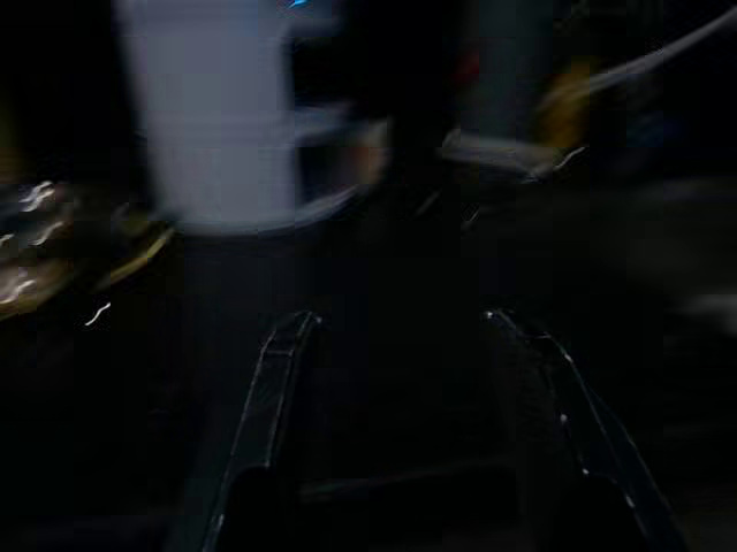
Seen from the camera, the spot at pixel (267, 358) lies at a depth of 8.2 centimetres.
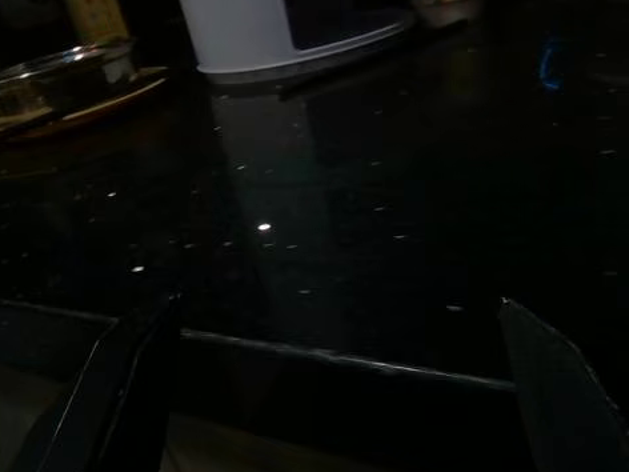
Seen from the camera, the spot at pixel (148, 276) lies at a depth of 20.2 centimetres.
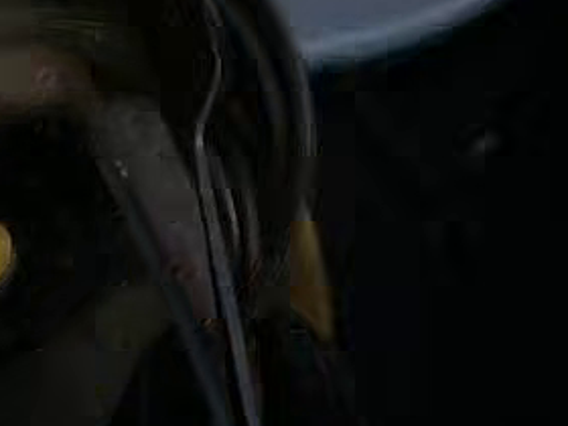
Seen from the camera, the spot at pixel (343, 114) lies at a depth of 23.1 centimetres.
